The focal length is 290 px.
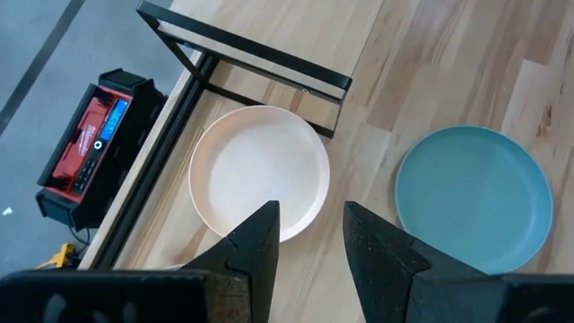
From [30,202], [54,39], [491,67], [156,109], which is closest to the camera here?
[491,67]

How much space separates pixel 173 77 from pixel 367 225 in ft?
4.853

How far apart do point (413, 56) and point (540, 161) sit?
0.220m

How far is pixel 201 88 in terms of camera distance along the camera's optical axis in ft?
1.402

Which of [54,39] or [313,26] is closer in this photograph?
[313,26]

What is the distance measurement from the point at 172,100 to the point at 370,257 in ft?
1.353

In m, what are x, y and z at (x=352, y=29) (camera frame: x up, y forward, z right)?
(0.204, 0.438, 0.096)

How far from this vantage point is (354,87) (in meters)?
0.419

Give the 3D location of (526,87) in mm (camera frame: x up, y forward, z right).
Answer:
(107, 402, 332)

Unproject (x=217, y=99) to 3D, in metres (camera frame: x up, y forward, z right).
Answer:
(0.096, 0.429, -0.105)

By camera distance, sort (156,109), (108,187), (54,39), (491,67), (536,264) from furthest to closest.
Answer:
(54,39), (156,109), (108,187), (491,67), (536,264)

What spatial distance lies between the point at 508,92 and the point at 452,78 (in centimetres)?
7.8

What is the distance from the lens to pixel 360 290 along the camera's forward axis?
0.087 metres

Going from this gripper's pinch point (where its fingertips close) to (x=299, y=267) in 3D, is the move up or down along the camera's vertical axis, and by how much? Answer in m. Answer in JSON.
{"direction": "down", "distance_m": 0.115}

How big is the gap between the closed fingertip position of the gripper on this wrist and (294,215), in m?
0.278

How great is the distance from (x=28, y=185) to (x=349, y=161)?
1588mm

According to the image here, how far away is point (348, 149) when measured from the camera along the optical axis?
401 millimetres

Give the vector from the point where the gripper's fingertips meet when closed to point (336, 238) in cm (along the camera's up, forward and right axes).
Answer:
(-7.7, 26.8, 5.2)

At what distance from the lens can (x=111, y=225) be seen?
38.3cm

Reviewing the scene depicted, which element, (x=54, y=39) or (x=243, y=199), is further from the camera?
(x=54, y=39)

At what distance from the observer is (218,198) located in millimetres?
398

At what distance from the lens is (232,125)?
16.06 inches

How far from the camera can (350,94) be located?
1.369ft

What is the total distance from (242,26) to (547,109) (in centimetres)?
45.2

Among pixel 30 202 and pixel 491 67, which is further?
pixel 30 202

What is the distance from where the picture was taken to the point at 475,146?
0.385 m

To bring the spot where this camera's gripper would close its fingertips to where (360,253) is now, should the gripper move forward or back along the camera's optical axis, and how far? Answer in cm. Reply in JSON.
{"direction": "back", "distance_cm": 2.3}
